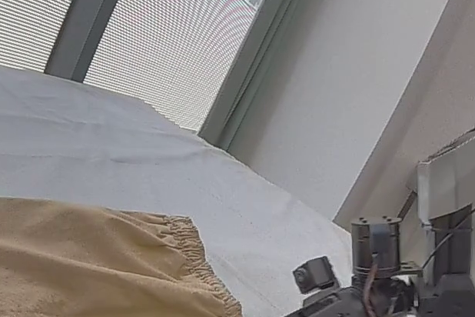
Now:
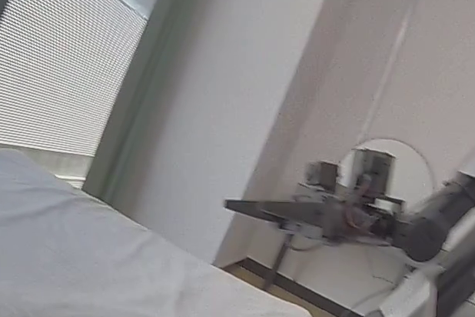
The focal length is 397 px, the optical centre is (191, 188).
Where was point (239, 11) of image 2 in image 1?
out of view
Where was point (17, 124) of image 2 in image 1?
[139, 71]
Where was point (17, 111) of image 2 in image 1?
[140, 57]
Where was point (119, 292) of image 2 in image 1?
[295, 250]
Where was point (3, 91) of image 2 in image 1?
[129, 35]
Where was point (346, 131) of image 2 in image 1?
[465, 115]
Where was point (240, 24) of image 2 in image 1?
out of view
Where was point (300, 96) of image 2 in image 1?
[426, 72]
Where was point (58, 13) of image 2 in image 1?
out of view
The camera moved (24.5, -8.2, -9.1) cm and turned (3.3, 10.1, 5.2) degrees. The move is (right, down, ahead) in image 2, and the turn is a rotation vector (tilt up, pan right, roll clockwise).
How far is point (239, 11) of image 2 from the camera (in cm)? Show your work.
In image 1: out of view, so can't triangulate
Estimated depth ≈ 218.3 cm
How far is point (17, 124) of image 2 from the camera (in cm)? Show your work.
In image 1: (139, 71)
Lens distortion: too large to triangulate
Estimated depth ≈ 177.4 cm
